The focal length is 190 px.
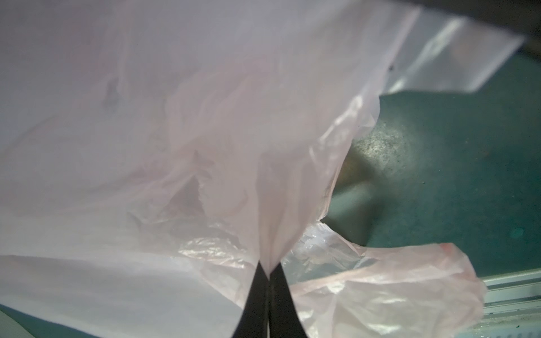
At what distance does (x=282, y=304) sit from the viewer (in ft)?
0.226

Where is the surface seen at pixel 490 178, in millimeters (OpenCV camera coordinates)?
(183, 11, 155)

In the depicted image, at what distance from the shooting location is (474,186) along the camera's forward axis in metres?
0.159

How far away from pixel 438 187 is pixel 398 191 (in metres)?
0.033

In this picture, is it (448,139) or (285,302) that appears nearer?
(285,302)

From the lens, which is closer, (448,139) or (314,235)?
(448,139)

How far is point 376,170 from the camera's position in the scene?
0.521 feet

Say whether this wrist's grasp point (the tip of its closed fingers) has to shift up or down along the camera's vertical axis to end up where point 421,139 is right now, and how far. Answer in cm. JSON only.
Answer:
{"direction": "up", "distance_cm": 6.9}

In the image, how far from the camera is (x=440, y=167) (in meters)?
0.155

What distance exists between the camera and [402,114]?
0.463 feet

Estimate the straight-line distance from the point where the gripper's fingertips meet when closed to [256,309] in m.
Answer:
0.028

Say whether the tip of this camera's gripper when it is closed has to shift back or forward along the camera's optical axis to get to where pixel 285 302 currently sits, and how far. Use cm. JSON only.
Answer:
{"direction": "back", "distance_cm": 2.5}

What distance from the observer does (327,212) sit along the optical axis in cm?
18.0

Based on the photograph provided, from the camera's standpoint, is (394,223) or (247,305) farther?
(394,223)

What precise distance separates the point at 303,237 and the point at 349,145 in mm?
95

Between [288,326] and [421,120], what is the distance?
156mm

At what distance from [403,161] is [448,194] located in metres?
0.054

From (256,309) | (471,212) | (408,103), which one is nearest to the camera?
(256,309)

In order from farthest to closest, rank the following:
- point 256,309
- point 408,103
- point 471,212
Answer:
point 471,212 > point 408,103 > point 256,309

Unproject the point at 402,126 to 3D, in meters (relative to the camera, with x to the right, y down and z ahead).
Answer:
(0.102, -0.027, 0.144)

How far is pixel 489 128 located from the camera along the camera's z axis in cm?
13.9

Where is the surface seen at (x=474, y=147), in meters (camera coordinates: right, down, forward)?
(0.159, -0.012, 0.146)

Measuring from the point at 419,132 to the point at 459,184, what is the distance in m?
0.062

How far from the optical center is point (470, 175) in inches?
6.13

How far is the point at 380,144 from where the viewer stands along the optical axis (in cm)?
14.9

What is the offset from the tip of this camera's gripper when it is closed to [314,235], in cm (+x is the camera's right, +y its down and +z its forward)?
(4.6, 1.4, 9.3)

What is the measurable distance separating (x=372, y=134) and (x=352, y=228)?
0.089 meters
